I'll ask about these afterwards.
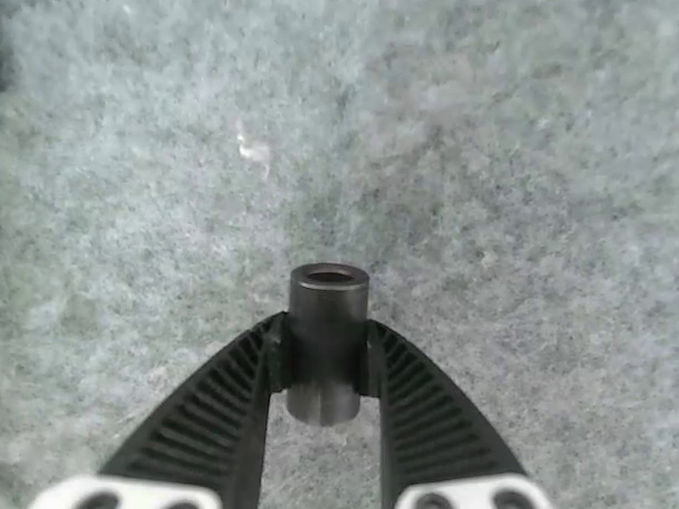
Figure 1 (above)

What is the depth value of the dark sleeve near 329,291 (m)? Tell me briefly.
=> Depth: 0.11 m.
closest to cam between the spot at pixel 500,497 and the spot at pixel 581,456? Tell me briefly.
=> Closer: the spot at pixel 500,497
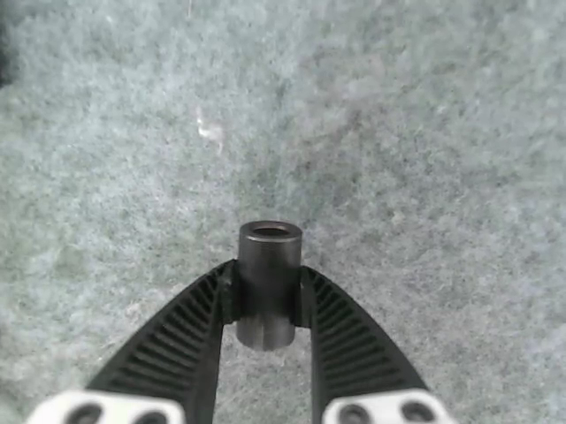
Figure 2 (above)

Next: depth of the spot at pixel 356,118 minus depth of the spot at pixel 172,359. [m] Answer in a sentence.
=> Depth difference is 0.04 m.
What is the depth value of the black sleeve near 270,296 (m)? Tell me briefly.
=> Maybe 0.12 m.
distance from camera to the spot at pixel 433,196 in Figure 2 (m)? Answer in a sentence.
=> It's 0.13 m away.
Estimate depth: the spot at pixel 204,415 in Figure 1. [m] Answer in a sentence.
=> The spot at pixel 204,415 in Figure 1 sits about 0.09 m away.
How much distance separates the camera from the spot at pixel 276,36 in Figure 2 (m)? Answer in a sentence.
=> Its depth is about 0.13 m.
